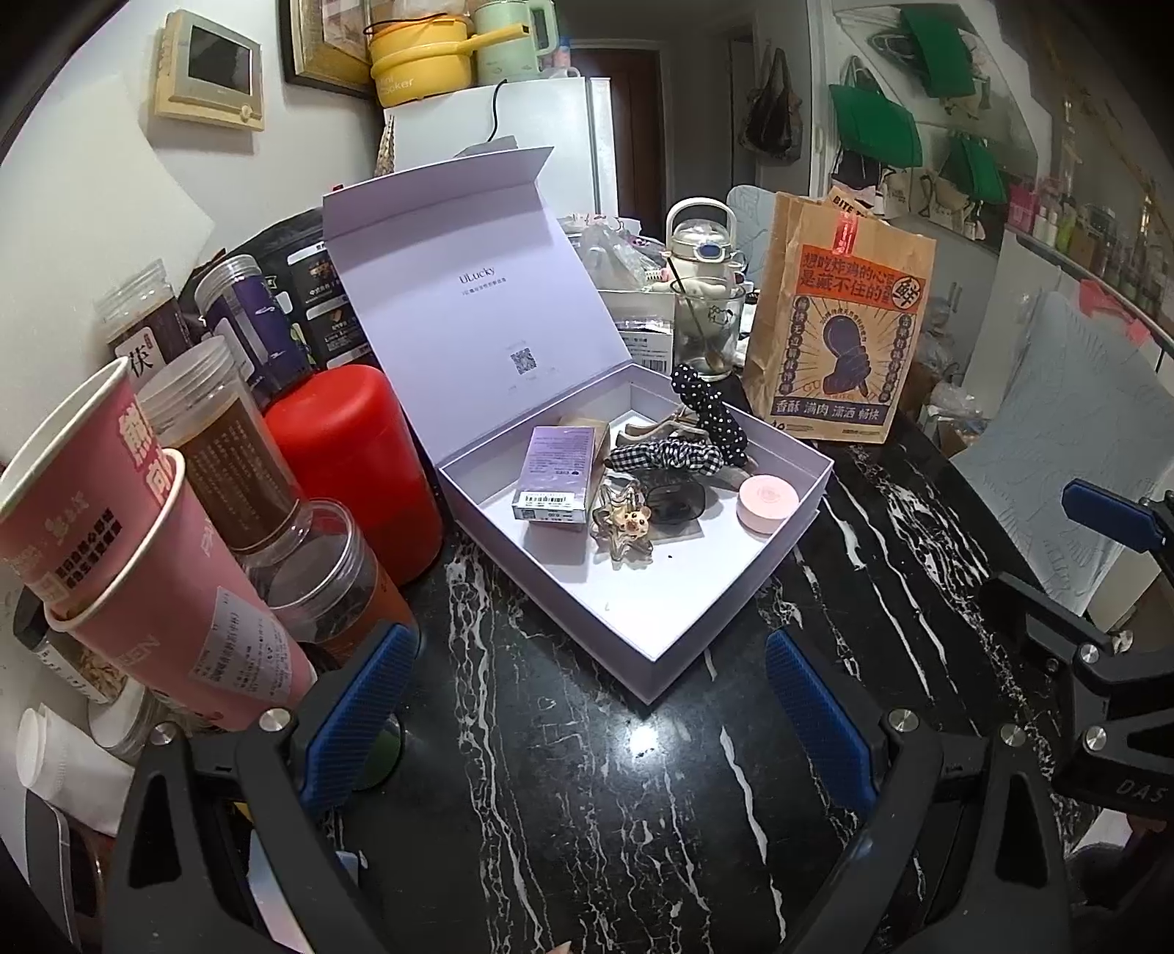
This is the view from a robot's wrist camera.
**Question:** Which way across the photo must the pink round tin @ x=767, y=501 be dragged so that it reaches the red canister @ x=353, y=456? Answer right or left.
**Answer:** left

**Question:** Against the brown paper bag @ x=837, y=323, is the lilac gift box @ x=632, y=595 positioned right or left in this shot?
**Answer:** left

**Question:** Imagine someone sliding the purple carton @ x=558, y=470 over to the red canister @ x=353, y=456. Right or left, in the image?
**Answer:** left

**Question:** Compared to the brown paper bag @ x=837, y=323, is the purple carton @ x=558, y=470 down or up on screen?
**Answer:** down

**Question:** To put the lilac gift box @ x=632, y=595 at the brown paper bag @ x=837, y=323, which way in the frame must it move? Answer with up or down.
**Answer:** up

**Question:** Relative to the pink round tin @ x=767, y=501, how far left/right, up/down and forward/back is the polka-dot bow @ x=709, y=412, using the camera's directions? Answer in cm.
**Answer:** left 4.7 cm, up 7.0 cm, forward 0.4 cm

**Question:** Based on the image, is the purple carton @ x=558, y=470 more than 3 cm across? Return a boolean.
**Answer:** true

